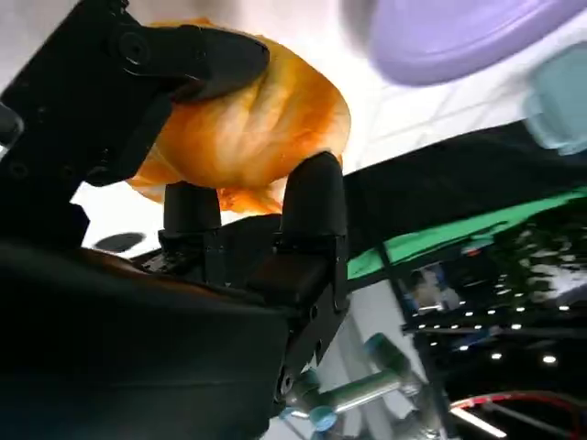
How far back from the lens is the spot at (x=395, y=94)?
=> Relative to the camera, the spot at (x=395, y=94) sits at a depth of 34 cm.
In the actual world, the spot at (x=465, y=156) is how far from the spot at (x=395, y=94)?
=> From the spot at (x=465, y=156) to the spot at (x=395, y=94) it is 64 cm.
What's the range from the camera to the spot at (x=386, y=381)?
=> The camera is separated from the spot at (x=386, y=381) by 118 cm.
